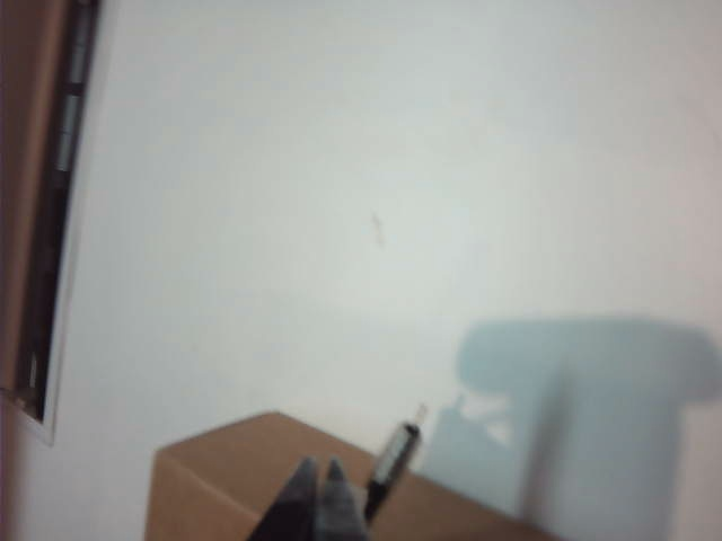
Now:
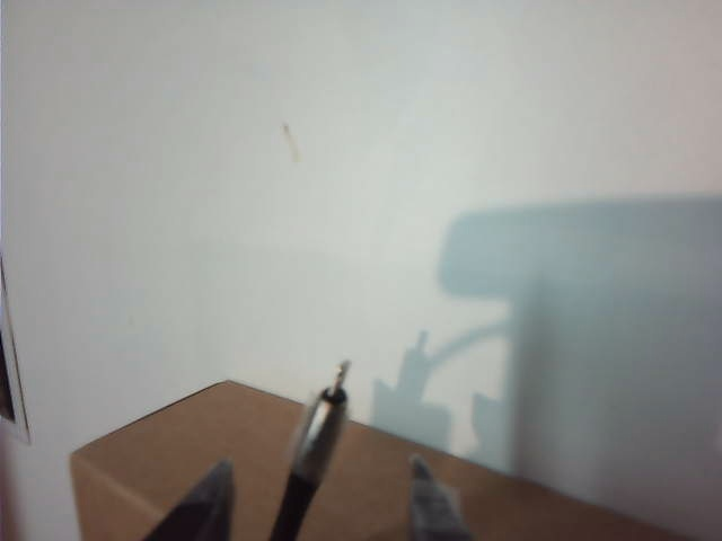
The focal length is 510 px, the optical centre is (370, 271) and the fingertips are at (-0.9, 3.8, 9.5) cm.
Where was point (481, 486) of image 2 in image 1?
[495, 525]
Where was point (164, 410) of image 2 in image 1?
[229, 428]
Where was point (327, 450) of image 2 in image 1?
[402, 467]
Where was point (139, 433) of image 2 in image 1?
[212, 442]
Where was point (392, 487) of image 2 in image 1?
[424, 514]
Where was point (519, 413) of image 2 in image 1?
[532, 471]
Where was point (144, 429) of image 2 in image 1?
[216, 440]
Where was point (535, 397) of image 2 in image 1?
[547, 460]
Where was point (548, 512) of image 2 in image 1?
out of view
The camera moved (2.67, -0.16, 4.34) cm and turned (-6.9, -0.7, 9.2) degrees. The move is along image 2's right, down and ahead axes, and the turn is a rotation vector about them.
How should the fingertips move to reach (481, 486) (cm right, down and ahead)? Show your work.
Same point in image 1: (495, 525)
Lens distortion: small
With the camera's turn undone = (495, 525) rotated by (6.9, 0.7, -9.2) degrees = (528, 431)
Shift in y = 431 − 486 = -55 px
Pixels from centre = 431 − 271 = 160 px
Depth = (focal length × move down − pixels from centre × move ahead) / shift = (510 × (-0.16) − 160 × 4.34) / (-55) = (-81.6 − 694.4) / (-55) = -776 / (-55) = 14.1 cm
Right of the camera = (x − centre x) × depth / focal length = (481 − 370) × 14.1 / 510 = 3.1 cm
Down from the camera = (y − centre y) × depth / focal length = (486 − 271) × 14.1 / 510 = 5.9 cm
Offset = (right, down, depth) − fingertips = (3.1, 5.9, 14.1) − (-0.9, 3.8, 9.5) = (4.0, 2.1, 4.6) cm
Between the fingers? no
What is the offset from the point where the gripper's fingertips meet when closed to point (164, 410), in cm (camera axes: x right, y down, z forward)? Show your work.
Same point in image 1: (229, 428)
Lens distortion: small
With the camera's turn undone = (229, 428) rotated by (6.9, 0.7, -9.2) degrees = (261, 382)
Shift in x = 261 − 164 = 97 px
Pixels from centre = 261 − 370 = -109 px
Depth = (focal length × move right − pixels from centre × move ahead) / shift = (510 × 2.67 − (-109) × 4.34) / 97 = (1361.7 − (-473.06)) / 97 = 1834.76 / 97 = 18.9 cm
Right of the camera = (x − centre x) × depth / focal length = (164 − 370) × 18.9 / 510 = -7.6 cm
Down from the camera = (y − centre y) × depth / focal length = (410 − 271) × 18.9 / 510 = 5.2 cm
Offset = (right, down, depth) − fingertips = (-7.6, 5.2, 18.9) − (-0.9, 3.8, 9.5) = (-6.7, 1.4, 9.4) cm
Between the fingers? no
